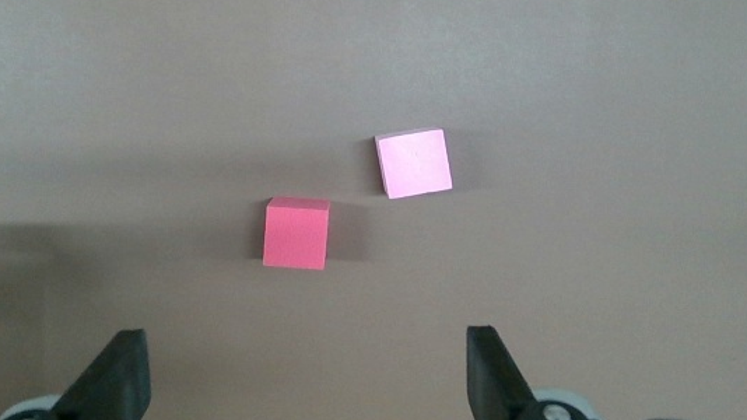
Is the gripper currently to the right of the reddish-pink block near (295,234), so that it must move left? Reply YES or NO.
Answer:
YES
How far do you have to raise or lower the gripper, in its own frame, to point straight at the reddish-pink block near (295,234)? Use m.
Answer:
Down by 0.076 m
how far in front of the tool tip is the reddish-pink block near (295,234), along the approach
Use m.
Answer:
Approx. 0.357 m
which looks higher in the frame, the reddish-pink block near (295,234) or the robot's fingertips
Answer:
The reddish-pink block near (295,234)
